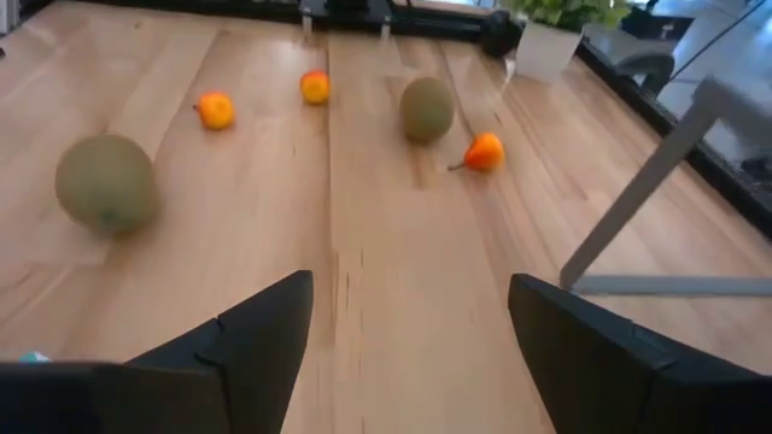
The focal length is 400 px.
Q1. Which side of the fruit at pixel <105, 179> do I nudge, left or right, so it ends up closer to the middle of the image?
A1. Left

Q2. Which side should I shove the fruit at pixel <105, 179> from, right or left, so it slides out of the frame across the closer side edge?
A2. Right

